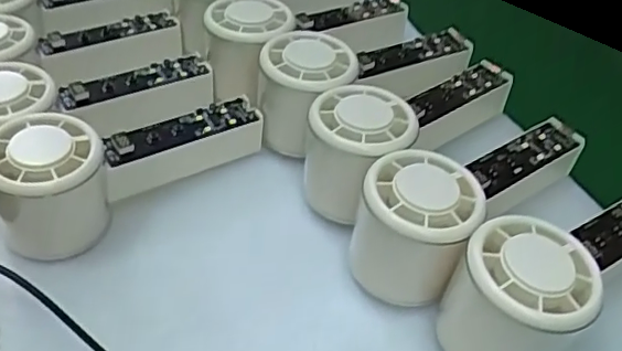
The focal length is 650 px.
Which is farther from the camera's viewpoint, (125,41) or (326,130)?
(125,41)

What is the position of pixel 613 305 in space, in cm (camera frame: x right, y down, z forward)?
(14.9, 6.4, 31.9)

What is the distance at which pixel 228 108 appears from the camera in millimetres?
386

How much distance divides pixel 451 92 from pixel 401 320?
0.477 ft

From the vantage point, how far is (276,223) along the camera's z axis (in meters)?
0.355

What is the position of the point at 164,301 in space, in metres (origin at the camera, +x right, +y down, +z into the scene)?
(-0.074, 0.064, 0.326)

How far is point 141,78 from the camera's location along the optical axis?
0.402 metres

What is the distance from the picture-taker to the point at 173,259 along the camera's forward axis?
0.348 m

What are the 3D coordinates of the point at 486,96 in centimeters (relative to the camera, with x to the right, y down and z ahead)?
(10.9, -4.9, 40.2)

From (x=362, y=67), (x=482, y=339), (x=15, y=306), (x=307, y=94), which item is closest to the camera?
(x=482, y=339)

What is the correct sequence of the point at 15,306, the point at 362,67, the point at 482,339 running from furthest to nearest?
the point at 362,67
the point at 15,306
the point at 482,339

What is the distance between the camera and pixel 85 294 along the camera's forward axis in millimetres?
330

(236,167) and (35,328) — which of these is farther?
(236,167)

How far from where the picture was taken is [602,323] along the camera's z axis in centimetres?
30.6

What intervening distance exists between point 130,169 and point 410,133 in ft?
0.491

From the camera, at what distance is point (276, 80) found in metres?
0.371

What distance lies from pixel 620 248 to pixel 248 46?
0.233m

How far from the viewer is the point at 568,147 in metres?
0.365

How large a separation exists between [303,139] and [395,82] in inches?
2.79

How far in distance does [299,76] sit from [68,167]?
0.130m

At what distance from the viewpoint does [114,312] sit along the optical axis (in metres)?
0.324

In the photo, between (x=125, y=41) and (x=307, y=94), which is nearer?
(x=307, y=94)

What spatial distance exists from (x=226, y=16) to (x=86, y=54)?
0.096 meters
